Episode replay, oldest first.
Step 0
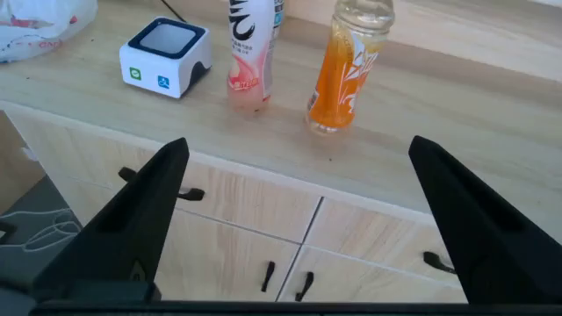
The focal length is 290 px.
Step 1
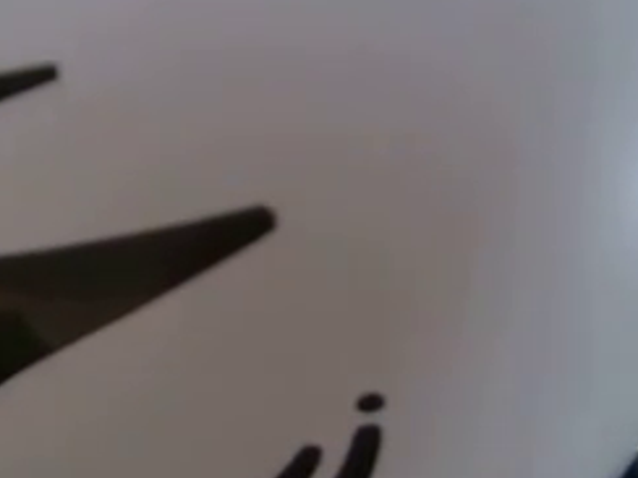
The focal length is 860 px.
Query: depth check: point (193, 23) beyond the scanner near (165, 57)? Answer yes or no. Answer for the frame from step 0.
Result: Yes
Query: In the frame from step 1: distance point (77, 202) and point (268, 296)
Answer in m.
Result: About 0.013 m.
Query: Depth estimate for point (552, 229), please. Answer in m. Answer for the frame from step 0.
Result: It's about 0.338 m away.
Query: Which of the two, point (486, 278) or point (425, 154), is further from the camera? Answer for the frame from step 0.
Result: The more distant is point (425, 154).
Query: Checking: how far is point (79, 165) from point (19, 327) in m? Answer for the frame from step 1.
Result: 0.012 m
